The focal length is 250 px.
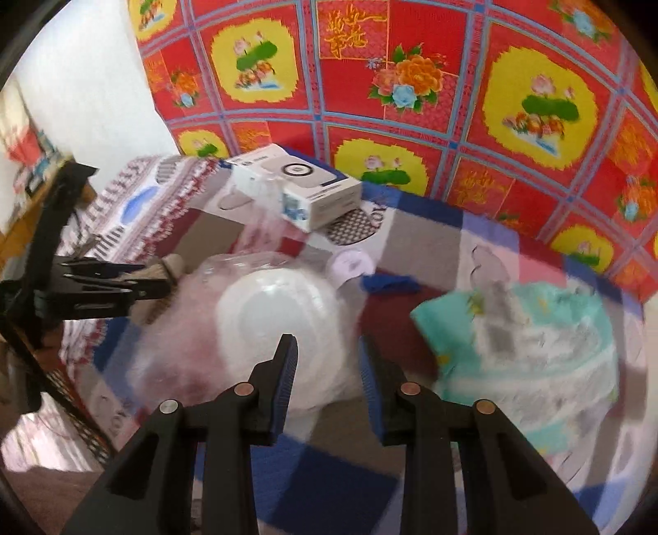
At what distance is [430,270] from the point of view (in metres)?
0.218

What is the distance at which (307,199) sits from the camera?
0.673 feet

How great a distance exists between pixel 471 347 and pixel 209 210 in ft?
1.003

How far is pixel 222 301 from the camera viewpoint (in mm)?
186

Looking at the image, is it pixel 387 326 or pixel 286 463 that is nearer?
pixel 286 463

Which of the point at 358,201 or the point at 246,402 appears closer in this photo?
the point at 246,402

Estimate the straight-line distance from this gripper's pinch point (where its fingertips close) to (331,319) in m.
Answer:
0.056

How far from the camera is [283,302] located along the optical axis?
0.616ft

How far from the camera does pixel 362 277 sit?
21.8 cm

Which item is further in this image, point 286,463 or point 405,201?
point 405,201

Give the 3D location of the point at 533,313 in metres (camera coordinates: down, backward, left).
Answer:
(0.031, -0.160, -0.171)

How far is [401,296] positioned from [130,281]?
23.4cm

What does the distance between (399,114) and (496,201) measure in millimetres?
143

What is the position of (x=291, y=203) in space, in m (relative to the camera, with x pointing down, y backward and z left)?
(-0.064, -0.217, 0.034)

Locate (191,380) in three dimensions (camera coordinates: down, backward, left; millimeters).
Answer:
(88, -178, 117)

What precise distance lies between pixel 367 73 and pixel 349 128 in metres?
0.070

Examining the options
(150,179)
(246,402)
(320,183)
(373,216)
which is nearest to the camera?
(246,402)

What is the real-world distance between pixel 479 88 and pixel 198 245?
1.061 ft

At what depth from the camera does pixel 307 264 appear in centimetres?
23.2

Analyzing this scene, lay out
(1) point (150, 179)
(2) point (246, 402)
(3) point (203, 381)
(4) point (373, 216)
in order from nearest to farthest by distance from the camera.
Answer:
(2) point (246, 402) < (3) point (203, 381) < (4) point (373, 216) < (1) point (150, 179)

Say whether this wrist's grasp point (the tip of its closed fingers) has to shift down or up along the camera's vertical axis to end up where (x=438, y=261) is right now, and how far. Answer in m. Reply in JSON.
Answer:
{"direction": "up", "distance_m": 0.051}

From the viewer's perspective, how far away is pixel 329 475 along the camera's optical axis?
138 millimetres

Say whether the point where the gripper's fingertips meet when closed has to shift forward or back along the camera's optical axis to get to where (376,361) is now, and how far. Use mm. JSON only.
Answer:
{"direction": "back", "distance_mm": 36}

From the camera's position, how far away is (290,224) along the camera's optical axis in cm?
25.8

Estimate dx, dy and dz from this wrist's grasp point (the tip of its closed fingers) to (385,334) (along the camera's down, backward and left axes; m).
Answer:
(0.009, -0.062, -0.043)

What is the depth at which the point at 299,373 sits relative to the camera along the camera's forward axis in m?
0.167

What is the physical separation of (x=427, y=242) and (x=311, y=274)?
0.391 ft
